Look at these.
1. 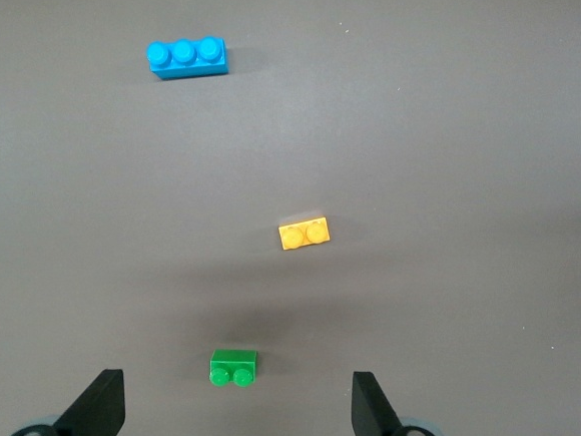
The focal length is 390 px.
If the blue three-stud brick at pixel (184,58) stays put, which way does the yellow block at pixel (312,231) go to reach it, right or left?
Left
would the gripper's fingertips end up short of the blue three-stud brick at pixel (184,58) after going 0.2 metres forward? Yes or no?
Yes
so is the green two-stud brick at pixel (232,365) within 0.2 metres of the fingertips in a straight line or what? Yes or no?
No
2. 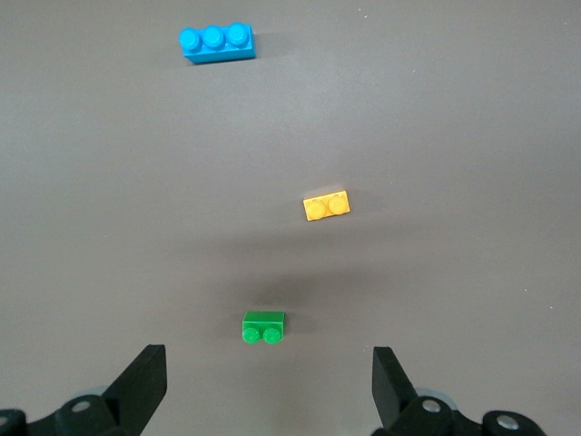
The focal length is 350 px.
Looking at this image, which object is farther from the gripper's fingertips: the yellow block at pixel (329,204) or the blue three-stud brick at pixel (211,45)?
The blue three-stud brick
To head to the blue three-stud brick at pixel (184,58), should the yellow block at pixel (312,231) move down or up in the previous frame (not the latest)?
Up
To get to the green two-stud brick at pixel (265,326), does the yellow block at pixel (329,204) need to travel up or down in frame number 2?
Down
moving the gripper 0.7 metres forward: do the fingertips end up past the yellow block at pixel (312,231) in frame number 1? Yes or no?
Yes
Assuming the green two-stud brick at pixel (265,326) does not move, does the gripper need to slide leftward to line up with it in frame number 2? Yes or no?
Yes
